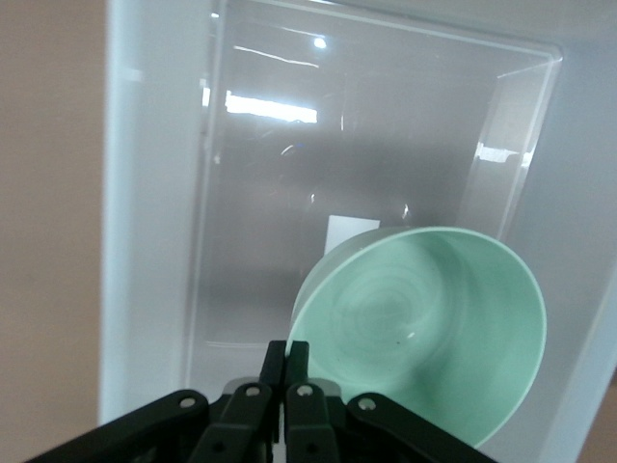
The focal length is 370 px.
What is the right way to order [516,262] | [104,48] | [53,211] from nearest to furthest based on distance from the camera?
[516,262]
[104,48]
[53,211]

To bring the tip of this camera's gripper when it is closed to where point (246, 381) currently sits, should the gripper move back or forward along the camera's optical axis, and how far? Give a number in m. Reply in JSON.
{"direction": "back", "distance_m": 0.038}

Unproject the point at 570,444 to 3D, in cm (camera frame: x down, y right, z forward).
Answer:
(17.6, 21.9, 31.4)

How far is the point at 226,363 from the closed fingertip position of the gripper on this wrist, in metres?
0.141

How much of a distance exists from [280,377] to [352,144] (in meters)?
0.167

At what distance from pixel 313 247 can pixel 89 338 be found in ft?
0.599

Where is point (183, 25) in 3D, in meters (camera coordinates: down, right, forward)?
(-0.129, -0.078, 0.227)

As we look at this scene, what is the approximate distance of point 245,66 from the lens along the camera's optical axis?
236 mm

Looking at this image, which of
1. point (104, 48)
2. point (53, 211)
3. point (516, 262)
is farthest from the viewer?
point (53, 211)

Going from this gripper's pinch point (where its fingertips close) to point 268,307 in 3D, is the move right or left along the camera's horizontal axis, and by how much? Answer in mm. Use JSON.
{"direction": "left", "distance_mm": 22}

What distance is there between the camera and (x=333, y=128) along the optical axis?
24.7 centimetres

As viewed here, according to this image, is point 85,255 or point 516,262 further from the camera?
point 85,255

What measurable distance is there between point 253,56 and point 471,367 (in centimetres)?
22.7

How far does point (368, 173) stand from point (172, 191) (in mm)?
134

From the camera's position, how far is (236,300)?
0.904 ft

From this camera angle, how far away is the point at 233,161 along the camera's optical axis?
251mm

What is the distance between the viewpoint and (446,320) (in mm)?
231

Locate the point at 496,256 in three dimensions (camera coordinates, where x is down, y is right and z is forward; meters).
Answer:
(0.010, 0.089, 0.178)

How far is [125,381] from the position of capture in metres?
0.281

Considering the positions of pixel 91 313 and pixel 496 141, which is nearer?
pixel 496 141

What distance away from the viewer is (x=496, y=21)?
0.757ft

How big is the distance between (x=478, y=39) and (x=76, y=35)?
0.820 ft

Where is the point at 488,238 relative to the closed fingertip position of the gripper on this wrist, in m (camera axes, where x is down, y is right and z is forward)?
(-0.061, 0.090, 0.004)

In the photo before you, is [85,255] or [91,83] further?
[85,255]

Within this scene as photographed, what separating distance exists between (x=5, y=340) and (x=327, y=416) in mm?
293

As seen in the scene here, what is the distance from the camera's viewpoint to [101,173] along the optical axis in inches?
9.78

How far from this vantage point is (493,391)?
0.192 meters
